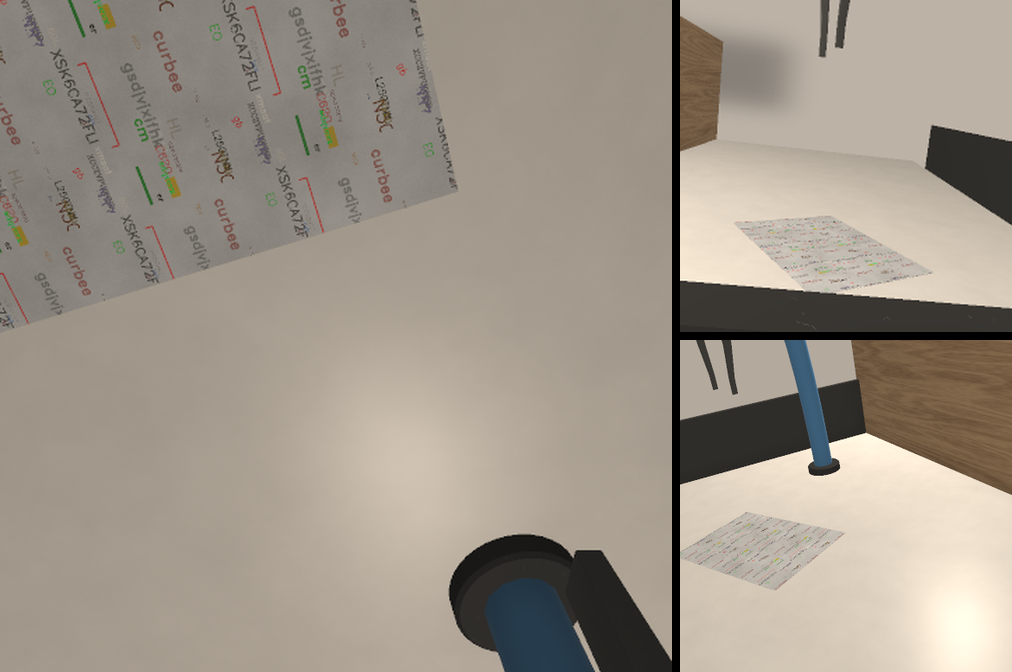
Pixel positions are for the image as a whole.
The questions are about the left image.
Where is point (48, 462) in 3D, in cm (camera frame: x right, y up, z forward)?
(-17.5, -7.7, 45.6)

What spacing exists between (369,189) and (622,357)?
0.186m

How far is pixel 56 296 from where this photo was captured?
0.412 m

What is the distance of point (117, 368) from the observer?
1.423ft

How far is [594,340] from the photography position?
17.82 inches

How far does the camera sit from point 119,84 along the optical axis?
1.211 feet

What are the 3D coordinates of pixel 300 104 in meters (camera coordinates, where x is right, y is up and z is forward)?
(-0.018, 0.116, 0.381)

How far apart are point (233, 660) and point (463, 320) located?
0.976 ft

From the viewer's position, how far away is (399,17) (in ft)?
1.206

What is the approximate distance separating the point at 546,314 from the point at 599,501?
146mm

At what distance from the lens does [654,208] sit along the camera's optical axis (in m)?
0.421

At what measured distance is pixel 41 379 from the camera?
0.433 meters

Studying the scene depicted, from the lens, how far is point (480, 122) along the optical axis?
0.393m

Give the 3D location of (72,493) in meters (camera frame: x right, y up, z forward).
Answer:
(-0.164, -0.098, 0.467)

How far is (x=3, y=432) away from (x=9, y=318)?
0.249 feet

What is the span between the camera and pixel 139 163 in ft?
1.265

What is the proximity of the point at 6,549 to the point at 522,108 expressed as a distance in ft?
1.339
